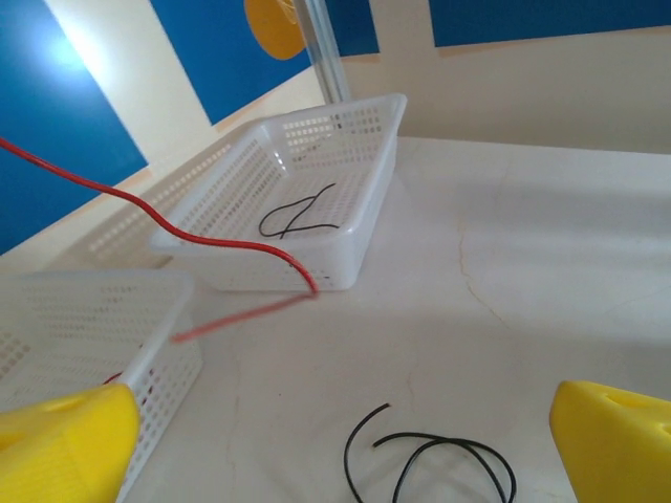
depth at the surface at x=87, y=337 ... 51 cm
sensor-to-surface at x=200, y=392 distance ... 42 cm
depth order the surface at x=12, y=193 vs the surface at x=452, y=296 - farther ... The surface at x=12, y=193
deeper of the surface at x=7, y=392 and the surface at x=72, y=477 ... The surface at x=7, y=392
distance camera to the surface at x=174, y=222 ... 51 cm
